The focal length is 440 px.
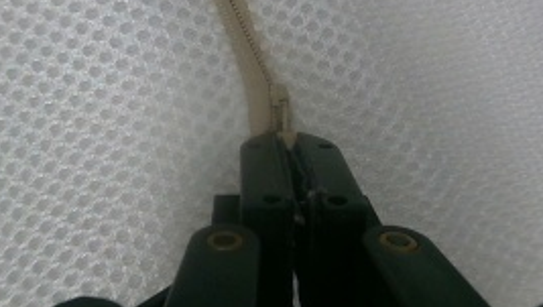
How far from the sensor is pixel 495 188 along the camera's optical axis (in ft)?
0.462

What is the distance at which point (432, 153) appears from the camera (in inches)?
5.48

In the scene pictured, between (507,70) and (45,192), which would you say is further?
(507,70)

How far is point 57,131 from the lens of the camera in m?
0.123

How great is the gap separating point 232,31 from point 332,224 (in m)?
0.076

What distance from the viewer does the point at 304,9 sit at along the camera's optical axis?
5.32 inches

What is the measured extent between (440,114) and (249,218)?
87 mm

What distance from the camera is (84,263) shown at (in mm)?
101

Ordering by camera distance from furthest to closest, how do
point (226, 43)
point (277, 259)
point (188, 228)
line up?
point (226, 43) → point (188, 228) → point (277, 259)

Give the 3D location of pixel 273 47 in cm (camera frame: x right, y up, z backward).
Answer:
(0.0, 3.2, -13.3)

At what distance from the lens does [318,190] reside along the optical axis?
81mm

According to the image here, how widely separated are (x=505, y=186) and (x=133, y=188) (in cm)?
11.2

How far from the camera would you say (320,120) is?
0.134 metres

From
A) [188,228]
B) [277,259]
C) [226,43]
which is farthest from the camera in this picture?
[226,43]

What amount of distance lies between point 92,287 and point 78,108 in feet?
0.171

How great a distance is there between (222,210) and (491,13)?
0.111 meters

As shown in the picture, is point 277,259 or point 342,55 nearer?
point 277,259

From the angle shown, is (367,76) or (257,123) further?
(367,76)

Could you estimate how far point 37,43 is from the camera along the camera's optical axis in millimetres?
122

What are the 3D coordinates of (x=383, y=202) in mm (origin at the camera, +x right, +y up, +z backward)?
(33, -14, -133)

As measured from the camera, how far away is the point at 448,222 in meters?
0.135

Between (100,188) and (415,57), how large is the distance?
10.3 cm

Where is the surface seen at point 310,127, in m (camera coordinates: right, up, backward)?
(0.011, 0.008, -0.132)
